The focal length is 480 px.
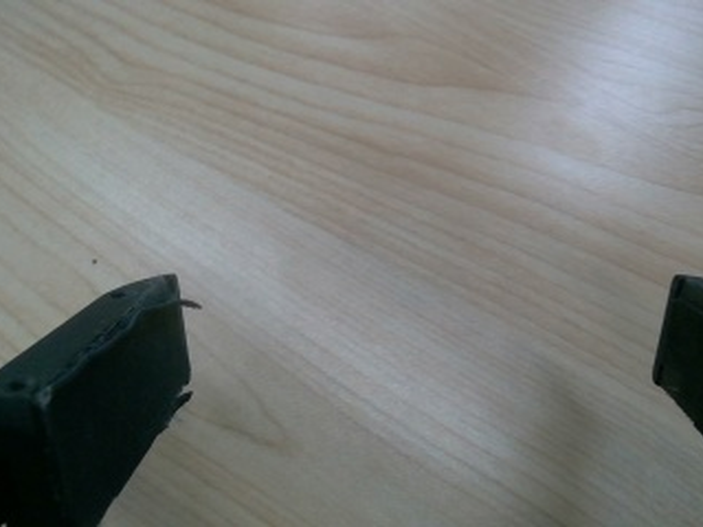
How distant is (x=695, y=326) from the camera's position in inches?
2.98

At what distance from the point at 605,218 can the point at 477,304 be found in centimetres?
4.9

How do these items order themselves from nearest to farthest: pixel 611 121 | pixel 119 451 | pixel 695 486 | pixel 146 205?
pixel 119 451
pixel 695 486
pixel 146 205
pixel 611 121

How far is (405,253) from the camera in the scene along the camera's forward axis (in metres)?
0.123

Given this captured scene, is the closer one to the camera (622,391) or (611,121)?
(622,391)

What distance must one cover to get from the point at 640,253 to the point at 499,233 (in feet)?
0.130

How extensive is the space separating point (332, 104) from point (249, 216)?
0.155 ft

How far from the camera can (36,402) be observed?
0.056 meters

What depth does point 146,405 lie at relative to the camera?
0.254 feet

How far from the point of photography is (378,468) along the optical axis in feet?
0.323

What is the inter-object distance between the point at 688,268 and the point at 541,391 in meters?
0.059

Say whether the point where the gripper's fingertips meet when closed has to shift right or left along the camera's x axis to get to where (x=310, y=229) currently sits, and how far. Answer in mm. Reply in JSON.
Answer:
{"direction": "left", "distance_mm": 26}

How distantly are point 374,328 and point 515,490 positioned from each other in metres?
0.046

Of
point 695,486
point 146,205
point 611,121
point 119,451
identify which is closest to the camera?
point 119,451

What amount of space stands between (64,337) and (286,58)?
0.118m

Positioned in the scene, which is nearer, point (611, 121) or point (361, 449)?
point (361, 449)

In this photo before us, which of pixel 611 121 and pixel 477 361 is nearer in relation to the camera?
pixel 477 361

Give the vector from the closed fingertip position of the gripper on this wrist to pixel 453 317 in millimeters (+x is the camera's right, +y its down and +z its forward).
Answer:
(9, 7, 4)

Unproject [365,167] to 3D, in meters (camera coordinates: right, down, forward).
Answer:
(0.004, -0.027, 0.136)

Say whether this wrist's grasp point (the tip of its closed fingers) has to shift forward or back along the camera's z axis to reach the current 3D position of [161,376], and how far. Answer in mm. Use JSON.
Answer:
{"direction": "back", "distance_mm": 30}

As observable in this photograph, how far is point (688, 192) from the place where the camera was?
138 millimetres

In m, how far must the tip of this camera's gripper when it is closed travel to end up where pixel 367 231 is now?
0.024

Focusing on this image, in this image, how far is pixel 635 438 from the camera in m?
0.103

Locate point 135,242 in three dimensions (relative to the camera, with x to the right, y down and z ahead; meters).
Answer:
(-0.053, -0.005, 0.122)

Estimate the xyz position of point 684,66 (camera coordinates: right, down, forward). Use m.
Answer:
(0.122, -0.072, 0.166)

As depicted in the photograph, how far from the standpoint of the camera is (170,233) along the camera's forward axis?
0.404ft

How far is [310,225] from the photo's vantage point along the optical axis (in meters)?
0.126
